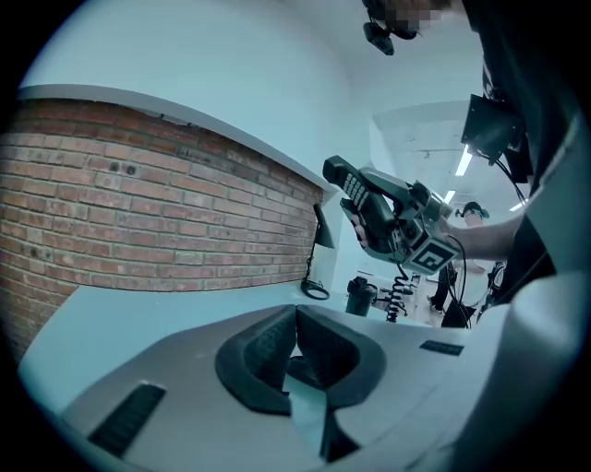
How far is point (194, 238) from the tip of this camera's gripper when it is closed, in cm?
54.8

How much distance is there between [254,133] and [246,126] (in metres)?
0.040

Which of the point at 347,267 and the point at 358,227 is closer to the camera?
the point at 358,227

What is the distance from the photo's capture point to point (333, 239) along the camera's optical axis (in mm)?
909

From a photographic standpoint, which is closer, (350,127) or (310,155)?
(310,155)

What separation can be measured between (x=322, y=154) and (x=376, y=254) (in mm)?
756

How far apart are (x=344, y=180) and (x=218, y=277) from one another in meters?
0.610

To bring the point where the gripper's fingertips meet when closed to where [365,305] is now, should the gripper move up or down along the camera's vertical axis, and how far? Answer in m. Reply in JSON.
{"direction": "down", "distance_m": 0.167}

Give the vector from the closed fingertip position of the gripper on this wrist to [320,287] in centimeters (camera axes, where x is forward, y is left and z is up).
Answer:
(69.6, -14.1, -26.3)

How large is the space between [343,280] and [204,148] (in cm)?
112.1

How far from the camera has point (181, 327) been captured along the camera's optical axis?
0.275 metres

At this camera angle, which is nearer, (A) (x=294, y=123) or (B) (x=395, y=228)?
(B) (x=395, y=228)

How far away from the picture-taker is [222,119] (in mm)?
367

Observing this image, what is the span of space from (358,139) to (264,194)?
2.477 ft

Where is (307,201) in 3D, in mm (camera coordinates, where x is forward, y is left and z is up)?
(904, -77, 221)

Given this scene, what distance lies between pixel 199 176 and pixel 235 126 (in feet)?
0.760

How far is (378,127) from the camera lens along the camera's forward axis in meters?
0.907

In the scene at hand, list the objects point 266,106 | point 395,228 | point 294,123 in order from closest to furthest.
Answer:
1. point 395,228
2. point 266,106
3. point 294,123

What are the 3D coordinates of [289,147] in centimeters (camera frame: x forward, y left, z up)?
(58.3, 3.1, 40.7)

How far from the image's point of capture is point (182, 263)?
44.8 centimetres

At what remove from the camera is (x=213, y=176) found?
0.499 meters

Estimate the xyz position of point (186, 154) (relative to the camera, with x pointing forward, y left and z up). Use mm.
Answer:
(411, 417, 309)

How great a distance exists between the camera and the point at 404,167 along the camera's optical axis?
2.650 m

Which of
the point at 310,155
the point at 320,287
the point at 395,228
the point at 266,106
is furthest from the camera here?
the point at 320,287

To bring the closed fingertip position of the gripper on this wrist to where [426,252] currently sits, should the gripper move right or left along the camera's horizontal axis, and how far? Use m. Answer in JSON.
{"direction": "right", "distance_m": 0.154}

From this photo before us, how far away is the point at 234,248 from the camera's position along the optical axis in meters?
0.598

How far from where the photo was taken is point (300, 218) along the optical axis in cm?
87.3
